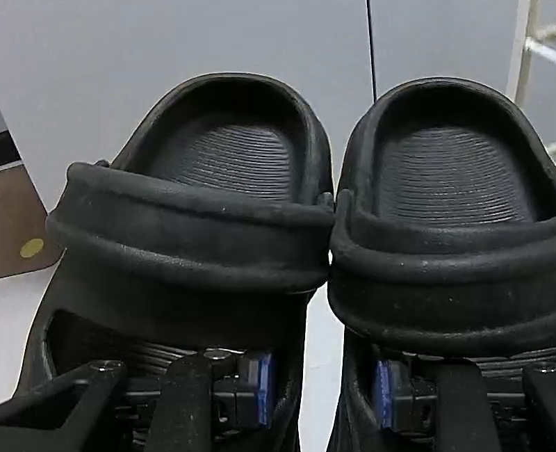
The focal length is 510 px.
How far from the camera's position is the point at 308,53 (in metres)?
0.597

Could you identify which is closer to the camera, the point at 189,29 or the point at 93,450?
the point at 93,450

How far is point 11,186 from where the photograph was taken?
1140 millimetres

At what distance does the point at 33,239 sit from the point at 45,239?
1.26 inches

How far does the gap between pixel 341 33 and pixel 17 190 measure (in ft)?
2.917

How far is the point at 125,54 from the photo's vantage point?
568 mm

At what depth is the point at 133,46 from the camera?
563 mm

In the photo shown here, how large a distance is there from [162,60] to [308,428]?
46.9 centimetres

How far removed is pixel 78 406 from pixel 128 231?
0.128ft

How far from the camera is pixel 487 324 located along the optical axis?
89 mm

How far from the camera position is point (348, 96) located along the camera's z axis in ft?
2.101

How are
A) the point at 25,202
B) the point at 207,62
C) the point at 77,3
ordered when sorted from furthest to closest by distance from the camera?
1. the point at 25,202
2. the point at 207,62
3. the point at 77,3

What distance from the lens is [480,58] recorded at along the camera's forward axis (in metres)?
0.622

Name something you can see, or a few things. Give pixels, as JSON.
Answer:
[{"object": "clogs", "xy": [325, 239]}]

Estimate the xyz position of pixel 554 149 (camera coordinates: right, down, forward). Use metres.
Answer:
(0.350, -0.095, 0.584)

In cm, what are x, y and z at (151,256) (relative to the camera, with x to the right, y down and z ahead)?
(-2.5, 0.6, 9.9)

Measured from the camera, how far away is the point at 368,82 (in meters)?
0.631

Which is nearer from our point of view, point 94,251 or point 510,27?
point 94,251
